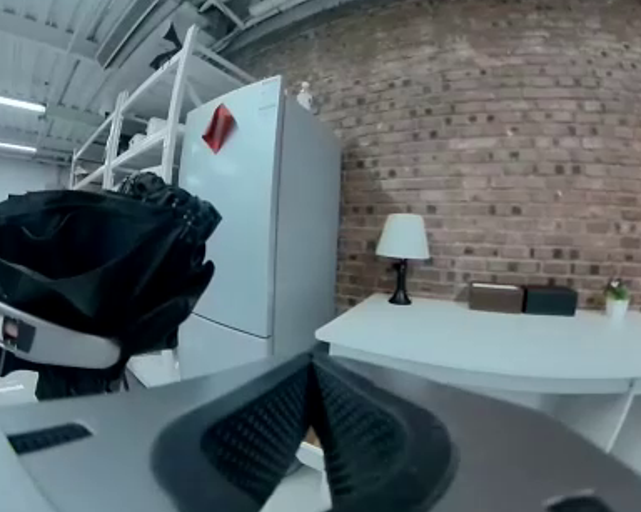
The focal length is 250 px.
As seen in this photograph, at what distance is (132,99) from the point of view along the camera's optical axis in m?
1.22

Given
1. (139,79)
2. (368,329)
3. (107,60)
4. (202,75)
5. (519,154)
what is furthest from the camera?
(139,79)

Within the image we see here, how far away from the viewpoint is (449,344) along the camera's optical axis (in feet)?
2.12

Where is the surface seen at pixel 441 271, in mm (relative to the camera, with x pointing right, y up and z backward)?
(539, -74, -1067)

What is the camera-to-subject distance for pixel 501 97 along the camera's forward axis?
2.840 feet

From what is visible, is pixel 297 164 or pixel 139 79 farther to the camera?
pixel 139 79

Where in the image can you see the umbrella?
[94,256]

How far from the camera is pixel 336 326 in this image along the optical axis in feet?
2.49

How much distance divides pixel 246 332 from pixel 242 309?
0.08 meters

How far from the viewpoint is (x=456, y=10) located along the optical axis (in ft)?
2.90

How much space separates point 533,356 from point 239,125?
111.7cm

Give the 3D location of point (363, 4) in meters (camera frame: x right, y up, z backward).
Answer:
(0.282, 1.578, -1.124)

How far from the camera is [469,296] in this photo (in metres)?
0.91

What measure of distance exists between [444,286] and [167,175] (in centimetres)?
129.7

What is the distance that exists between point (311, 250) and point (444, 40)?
4.180 ft

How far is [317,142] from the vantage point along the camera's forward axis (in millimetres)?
953

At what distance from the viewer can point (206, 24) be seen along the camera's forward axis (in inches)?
54.04

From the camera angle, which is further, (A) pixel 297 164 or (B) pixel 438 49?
(B) pixel 438 49
